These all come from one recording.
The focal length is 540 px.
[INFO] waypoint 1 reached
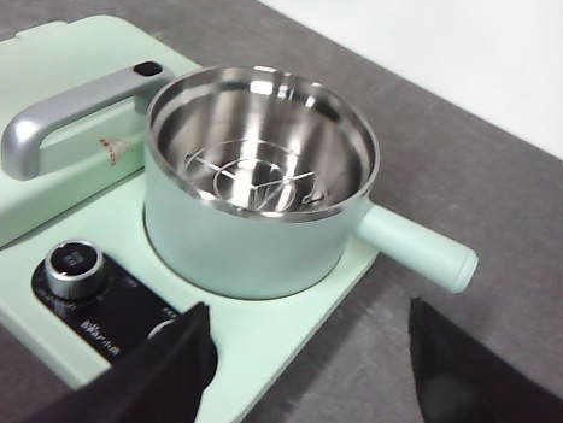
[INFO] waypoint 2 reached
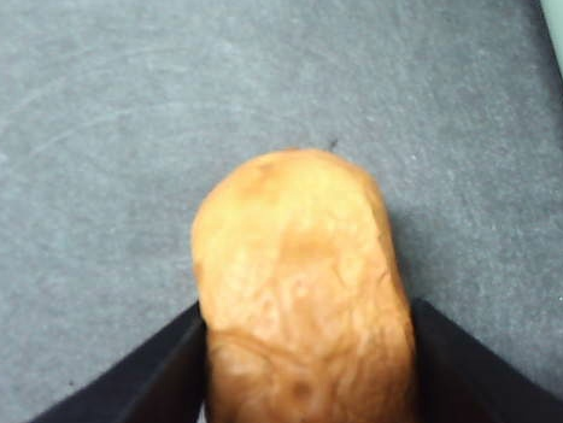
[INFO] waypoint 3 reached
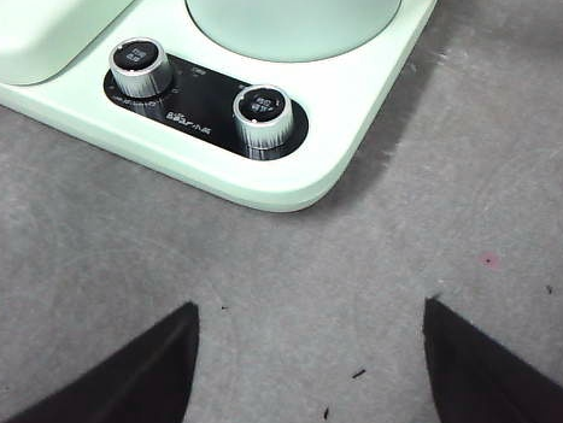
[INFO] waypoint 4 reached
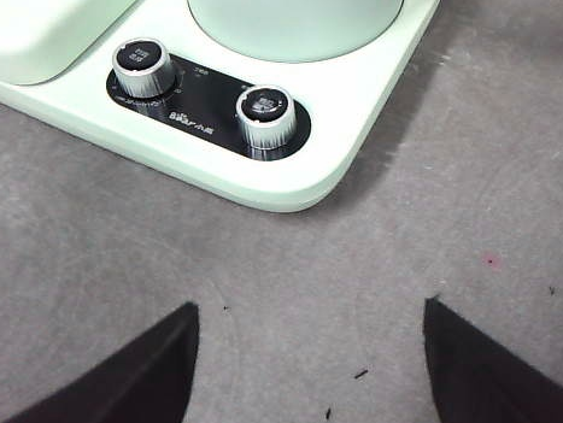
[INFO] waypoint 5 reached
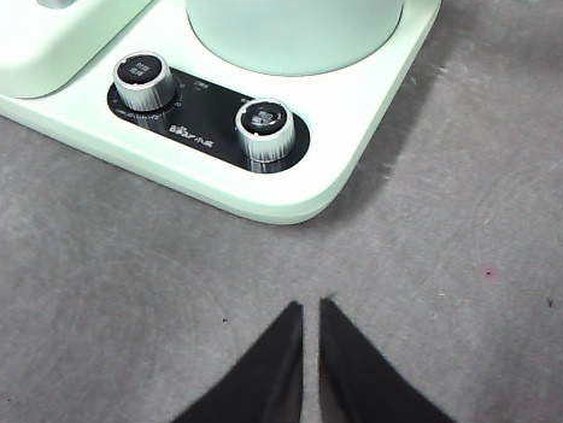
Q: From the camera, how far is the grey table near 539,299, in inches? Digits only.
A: 12.6
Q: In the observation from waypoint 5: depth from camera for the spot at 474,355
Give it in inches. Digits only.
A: 12.0
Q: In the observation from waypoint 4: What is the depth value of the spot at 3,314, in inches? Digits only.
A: 13.0
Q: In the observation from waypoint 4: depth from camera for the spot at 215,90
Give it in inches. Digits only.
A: 13.2
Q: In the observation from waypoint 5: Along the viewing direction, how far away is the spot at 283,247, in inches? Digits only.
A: 13.7
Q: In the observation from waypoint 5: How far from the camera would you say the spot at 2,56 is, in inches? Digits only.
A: 12.9
